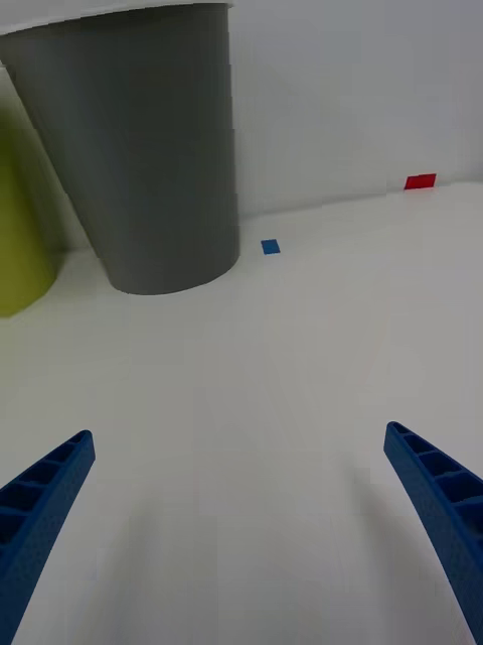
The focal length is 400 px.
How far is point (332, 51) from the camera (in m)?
0.456
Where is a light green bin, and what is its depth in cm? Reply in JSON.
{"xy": [20, 233], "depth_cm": 39.8}
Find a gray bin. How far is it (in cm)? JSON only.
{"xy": [146, 152], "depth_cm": 31.9}
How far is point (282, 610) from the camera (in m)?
0.166
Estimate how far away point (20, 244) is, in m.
0.401
